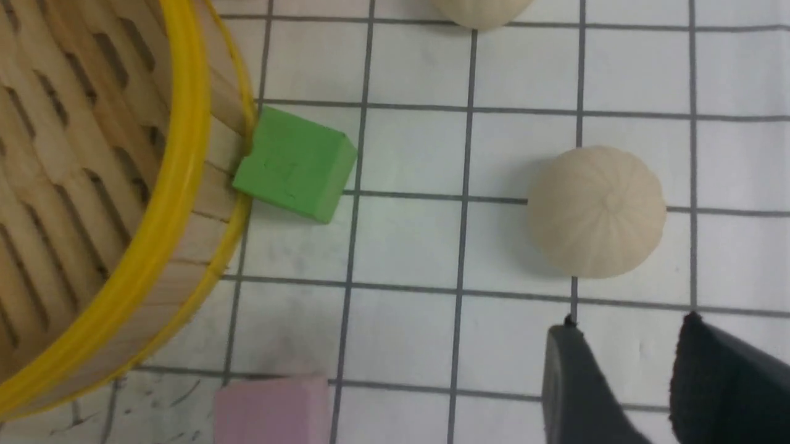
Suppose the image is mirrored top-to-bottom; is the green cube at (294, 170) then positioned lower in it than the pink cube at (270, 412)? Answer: yes
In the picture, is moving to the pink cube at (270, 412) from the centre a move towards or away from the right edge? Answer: away from
